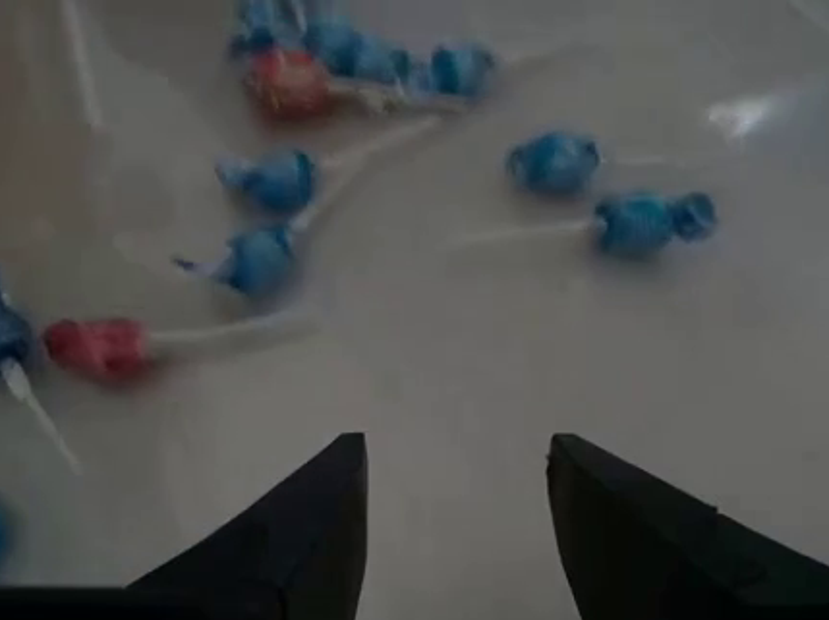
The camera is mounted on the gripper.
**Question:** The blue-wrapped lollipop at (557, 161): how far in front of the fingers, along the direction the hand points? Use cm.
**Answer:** That'd be 13.2 cm.

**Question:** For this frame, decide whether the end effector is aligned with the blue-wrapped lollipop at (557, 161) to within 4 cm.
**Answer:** No

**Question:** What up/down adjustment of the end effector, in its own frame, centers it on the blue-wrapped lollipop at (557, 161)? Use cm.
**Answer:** You'd move 4.1 cm up.

